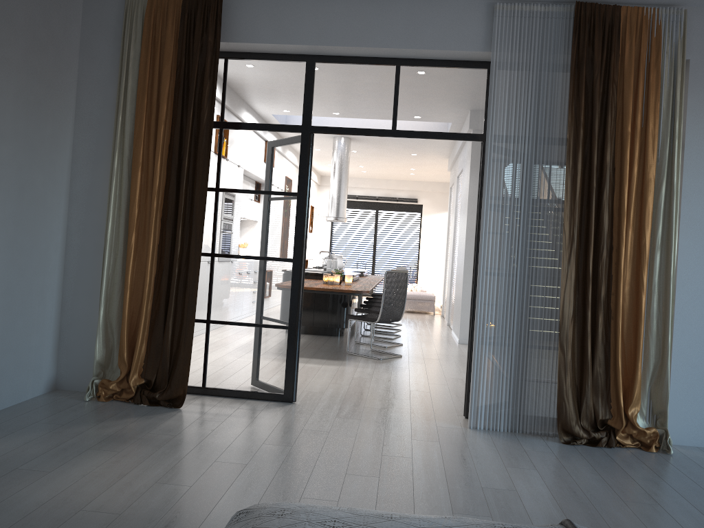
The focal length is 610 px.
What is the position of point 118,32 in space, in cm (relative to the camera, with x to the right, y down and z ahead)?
(-178, -164, 465)

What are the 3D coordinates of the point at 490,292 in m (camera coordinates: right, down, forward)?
(0.98, 0.32, 4.32)

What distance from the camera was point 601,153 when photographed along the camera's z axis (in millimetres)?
4251

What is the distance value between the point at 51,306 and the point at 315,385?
7.31 ft

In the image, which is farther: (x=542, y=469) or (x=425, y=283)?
(x=425, y=283)

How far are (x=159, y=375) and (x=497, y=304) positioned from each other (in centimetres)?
248

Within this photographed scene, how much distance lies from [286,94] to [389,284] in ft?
9.57

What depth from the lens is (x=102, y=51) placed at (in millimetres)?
4661

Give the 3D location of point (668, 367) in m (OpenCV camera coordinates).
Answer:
(2.14, 0.81, 4.11)

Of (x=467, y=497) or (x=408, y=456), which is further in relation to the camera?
(x=408, y=456)

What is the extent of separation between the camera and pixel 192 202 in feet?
14.6

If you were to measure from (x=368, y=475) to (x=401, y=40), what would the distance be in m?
3.00

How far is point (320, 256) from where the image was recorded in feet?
57.0

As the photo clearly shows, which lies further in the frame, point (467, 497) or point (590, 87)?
point (590, 87)

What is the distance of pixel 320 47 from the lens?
454 centimetres

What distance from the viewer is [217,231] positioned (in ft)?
15.7

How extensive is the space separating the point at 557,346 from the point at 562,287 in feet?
1.51

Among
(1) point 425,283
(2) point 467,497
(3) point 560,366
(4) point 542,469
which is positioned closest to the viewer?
(2) point 467,497

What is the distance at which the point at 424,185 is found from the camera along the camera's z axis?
1709 cm

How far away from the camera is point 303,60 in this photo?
473 centimetres

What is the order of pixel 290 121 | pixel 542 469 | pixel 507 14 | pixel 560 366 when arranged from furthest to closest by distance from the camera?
pixel 290 121 → pixel 507 14 → pixel 560 366 → pixel 542 469

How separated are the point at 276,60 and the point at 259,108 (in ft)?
1.31

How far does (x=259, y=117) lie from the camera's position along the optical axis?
15.7 feet
